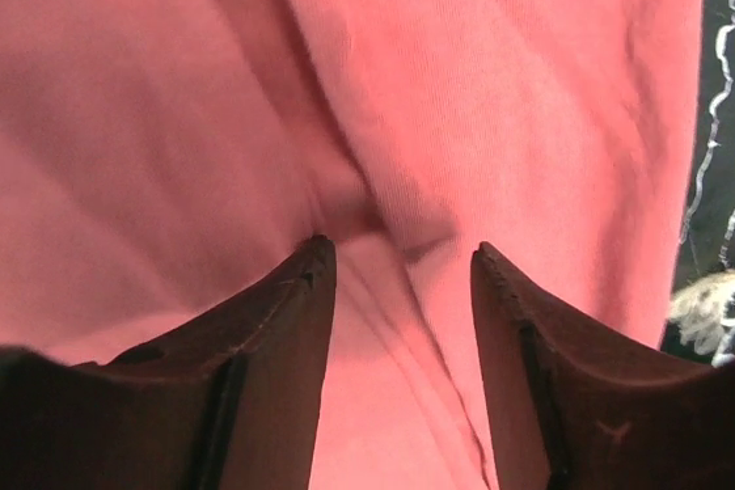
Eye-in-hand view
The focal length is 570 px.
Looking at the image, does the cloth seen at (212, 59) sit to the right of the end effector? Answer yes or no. No
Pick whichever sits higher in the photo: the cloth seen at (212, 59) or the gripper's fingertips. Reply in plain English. The cloth seen at (212, 59) is higher in the photo.
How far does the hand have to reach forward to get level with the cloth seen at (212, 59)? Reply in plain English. For the fingertips to be even with the cloth seen at (212, 59), the arm must advance 1.1cm.
